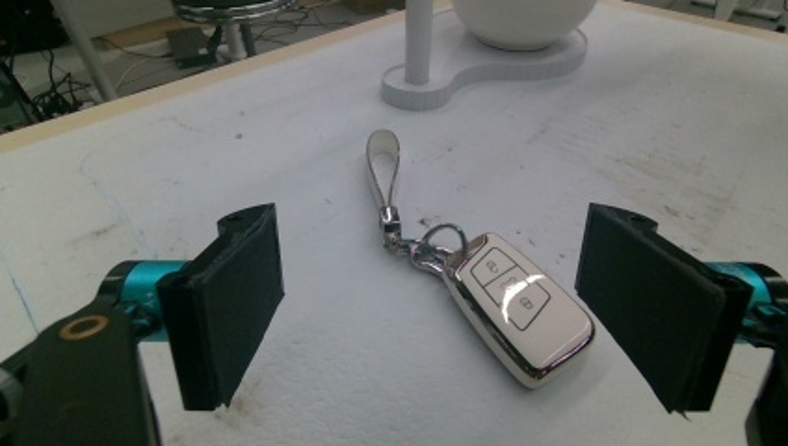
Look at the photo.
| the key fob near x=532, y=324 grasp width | 3.8cm |
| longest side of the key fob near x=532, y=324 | 6.0cm |
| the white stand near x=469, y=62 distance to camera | 35.0cm |
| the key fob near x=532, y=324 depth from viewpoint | 15.7cm |
